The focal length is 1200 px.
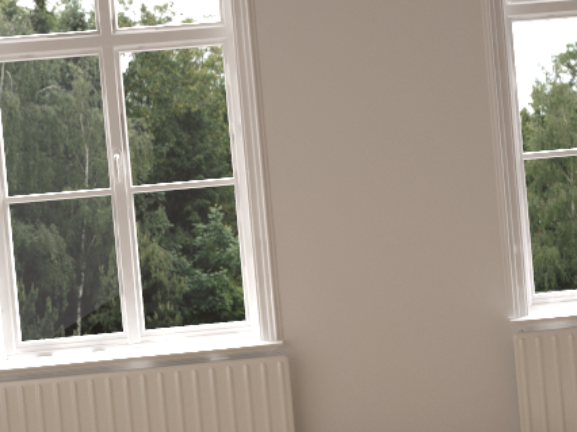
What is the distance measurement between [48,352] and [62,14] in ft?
4.62

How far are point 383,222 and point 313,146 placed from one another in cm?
42

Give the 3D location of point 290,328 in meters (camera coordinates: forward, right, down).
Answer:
(4.92, 0.01, 0.46)

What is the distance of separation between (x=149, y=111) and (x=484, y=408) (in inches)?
73.2

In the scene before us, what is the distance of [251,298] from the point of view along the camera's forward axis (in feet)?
16.7

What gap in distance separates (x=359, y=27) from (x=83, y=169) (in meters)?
1.30

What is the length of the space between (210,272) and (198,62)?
2.90 feet

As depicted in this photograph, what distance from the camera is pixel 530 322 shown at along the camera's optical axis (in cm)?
482

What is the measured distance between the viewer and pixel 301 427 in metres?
4.93

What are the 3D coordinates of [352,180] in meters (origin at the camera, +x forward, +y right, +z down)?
(4.89, 0.26, -0.14)

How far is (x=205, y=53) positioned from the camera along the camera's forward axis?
5.09 metres

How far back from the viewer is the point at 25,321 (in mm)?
5157

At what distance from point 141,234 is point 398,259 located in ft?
3.58

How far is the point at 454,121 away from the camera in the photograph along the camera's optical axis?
4.86 metres

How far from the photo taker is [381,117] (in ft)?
16.0

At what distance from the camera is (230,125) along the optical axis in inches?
200

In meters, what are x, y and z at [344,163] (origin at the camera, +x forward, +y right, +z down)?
(4.88, 0.23, -0.22)

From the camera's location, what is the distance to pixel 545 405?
4.82m
